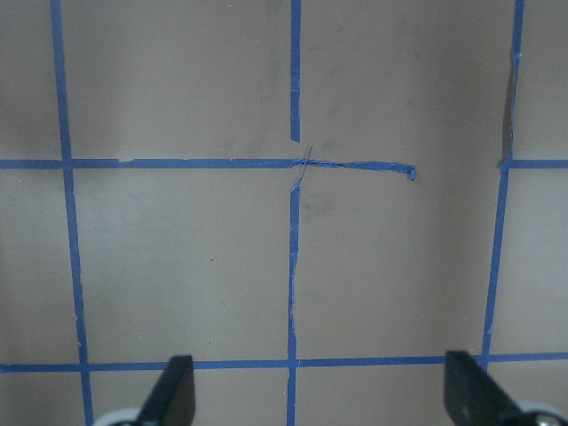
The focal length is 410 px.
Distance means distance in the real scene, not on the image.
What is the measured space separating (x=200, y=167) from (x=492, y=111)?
1.065 feet

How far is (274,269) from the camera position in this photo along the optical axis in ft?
1.547

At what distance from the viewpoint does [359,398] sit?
50.7 centimetres

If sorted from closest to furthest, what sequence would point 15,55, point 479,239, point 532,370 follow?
point 15,55
point 479,239
point 532,370

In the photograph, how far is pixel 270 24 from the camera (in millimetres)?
423

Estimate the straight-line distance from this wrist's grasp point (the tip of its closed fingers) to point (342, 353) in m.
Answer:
0.356

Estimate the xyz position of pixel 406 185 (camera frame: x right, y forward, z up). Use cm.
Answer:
(13.5, 46.1, 3.3)

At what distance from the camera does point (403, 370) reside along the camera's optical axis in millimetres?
503

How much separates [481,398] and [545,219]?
0.437 m

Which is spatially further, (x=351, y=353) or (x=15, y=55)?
(x=351, y=353)

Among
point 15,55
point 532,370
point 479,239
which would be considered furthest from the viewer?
point 532,370

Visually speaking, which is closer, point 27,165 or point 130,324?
point 27,165

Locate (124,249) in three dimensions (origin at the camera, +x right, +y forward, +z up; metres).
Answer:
(-0.179, 0.459, -0.039)

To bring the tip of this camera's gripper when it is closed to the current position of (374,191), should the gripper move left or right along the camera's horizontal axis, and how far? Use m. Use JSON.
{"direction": "right", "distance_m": 0.088}

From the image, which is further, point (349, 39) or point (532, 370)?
point (532, 370)

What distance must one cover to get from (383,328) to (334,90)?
282 mm

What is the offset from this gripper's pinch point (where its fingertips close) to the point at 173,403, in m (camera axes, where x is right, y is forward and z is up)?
(-0.045, -0.041, 0.003)

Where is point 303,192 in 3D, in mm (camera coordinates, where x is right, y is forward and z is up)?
(20, 457, 25)

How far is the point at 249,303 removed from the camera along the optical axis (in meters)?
0.478

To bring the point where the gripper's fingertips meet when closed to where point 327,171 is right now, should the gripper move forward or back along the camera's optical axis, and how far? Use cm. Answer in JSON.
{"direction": "forward", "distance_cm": 29.4}

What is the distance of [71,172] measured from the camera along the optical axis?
0.441 metres

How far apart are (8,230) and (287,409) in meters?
0.382

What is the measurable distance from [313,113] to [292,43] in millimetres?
74

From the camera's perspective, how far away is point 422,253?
0.477 meters

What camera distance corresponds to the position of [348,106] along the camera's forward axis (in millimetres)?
442

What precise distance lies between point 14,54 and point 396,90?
39.6cm

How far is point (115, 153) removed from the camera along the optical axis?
439mm
